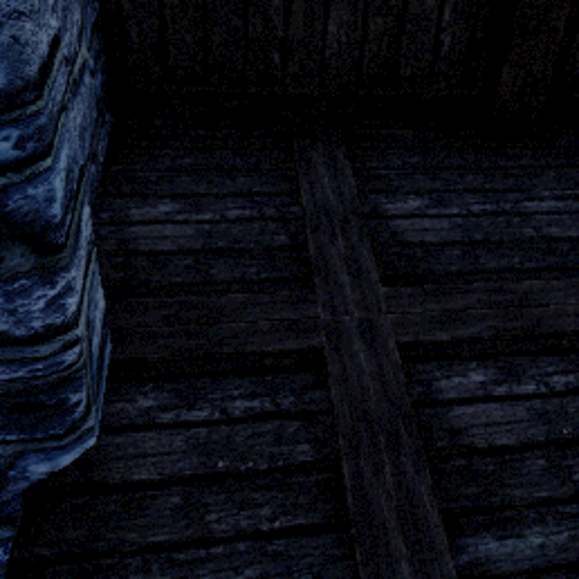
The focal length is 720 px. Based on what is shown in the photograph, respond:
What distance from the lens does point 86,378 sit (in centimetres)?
233

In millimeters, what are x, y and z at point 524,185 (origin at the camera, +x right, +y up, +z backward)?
(1414, 626, -4106)

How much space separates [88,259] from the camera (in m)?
2.32

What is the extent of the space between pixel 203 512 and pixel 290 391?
0.57 meters

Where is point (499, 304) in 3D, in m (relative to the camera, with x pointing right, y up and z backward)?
(1.00, -0.06, -3.35)

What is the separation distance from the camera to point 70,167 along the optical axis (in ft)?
6.59

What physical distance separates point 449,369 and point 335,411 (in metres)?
0.56

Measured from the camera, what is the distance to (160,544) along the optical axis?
102 inches

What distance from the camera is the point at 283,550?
2.57 m

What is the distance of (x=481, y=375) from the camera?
3090 mm

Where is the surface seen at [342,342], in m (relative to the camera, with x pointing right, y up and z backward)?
(0.25, -0.20, -3.16)

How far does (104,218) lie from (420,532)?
2156mm

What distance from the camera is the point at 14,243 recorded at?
6.06ft

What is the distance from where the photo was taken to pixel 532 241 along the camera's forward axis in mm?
3739

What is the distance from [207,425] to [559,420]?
4.57 feet

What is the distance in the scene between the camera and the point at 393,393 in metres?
2.98
